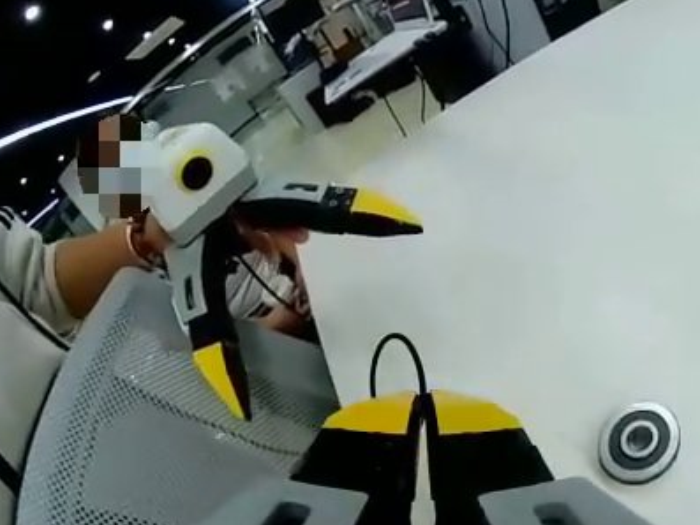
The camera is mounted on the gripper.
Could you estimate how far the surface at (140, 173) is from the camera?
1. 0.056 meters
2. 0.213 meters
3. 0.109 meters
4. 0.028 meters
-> 2
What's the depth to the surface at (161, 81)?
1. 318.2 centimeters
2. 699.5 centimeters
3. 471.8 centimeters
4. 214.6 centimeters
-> 3
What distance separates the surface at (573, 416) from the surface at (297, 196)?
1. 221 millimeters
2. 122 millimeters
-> 1
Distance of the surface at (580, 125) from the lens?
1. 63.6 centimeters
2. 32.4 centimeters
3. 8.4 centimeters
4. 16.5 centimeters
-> 2
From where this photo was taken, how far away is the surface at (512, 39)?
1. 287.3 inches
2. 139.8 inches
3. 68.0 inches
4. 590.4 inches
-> 3
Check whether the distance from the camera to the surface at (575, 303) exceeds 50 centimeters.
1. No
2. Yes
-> 1
